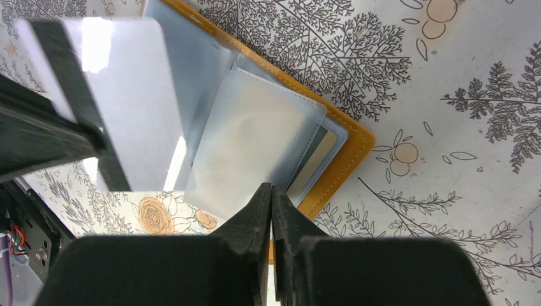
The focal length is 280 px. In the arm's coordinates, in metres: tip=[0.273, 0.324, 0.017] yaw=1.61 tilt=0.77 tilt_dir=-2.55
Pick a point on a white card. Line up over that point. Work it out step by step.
White card: pixel (127, 95)
Going straight down, the gripper lands at: (281, 183)
Error right in the picture ≈ -0.043 m
Error up in the picture ≈ 0.051 m
Picture right, in the arm's axes = (cos(yaw), sin(yaw)) = (cos(1.61), sin(1.61)) = (-0.039, 0.999)
Picture up, in the arm's axes = (-sin(yaw), cos(yaw)) = (-0.999, -0.039)
Move = error right * picture right + error up * picture up = -0.043 * (-0.039, 0.999) + 0.051 * (-0.999, -0.039) = (-0.049, -0.045) m
Target = tip + move = (0.273, 0.324) + (-0.049, -0.045) = (0.224, 0.279) m
Distance to move = sqrt((-0.049)^2 + (-0.045)^2) = 0.067 m
Already lined up (within 0.02 m)? 0.067 >= 0.02, so no
